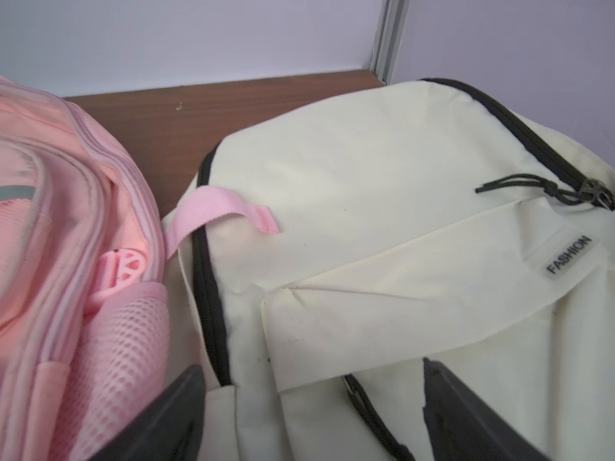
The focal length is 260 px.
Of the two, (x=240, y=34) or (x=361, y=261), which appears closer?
(x=361, y=261)

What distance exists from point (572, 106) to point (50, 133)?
52.4 cm

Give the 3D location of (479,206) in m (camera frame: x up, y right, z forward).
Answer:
(0.019, 0.140, 0.218)

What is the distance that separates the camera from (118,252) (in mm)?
161

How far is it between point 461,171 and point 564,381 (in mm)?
159

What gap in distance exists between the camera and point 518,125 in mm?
250

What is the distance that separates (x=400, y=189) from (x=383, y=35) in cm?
38.5

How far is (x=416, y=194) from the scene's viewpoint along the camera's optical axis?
22.9 cm

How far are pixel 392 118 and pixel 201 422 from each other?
0.952 feet

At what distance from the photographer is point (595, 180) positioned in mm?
209

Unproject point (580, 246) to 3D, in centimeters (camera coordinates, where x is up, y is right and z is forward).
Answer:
(-1.0, 17.8, 17.7)

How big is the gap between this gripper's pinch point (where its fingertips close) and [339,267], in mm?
101

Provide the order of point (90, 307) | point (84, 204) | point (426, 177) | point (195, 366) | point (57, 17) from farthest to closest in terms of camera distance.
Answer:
1. point (57, 17)
2. point (426, 177)
3. point (84, 204)
4. point (90, 307)
5. point (195, 366)

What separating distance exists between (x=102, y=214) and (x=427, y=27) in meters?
0.51

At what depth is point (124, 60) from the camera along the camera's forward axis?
1.283 feet

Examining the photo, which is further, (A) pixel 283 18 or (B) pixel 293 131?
(A) pixel 283 18

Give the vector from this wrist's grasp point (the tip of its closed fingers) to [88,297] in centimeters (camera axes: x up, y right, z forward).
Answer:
(1.4, -12.1, 4.6)

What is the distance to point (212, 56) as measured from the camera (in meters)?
0.42

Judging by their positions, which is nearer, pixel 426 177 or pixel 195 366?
pixel 195 366

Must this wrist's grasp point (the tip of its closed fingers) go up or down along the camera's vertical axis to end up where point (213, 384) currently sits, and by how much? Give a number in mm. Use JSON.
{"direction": "down", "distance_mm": 39}

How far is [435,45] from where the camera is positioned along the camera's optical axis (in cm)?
42.3

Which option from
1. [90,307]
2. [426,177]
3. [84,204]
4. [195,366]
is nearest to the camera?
[195,366]

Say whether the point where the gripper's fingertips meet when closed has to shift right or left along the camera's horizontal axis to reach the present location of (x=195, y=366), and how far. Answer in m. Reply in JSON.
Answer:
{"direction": "left", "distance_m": 0.035}

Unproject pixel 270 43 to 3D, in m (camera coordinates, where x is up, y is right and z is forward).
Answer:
(0.300, -0.065, 0.437)

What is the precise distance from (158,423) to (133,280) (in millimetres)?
110

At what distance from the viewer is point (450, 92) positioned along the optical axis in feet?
0.94

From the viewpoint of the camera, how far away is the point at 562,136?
0.24m
